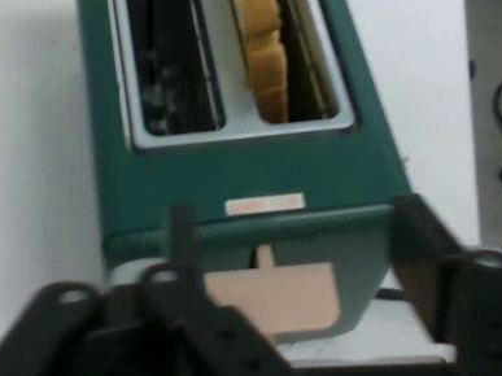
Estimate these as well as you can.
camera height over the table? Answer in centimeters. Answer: 43.1 cm.
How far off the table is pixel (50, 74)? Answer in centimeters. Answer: 0.0 cm.
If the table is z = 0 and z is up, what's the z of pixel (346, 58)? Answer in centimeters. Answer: 15.9 cm.
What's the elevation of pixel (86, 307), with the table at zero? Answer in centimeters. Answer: 30.2 cm.
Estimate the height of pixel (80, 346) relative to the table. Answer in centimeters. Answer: 30.1 cm.
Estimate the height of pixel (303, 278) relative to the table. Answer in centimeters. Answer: 14.5 cm.
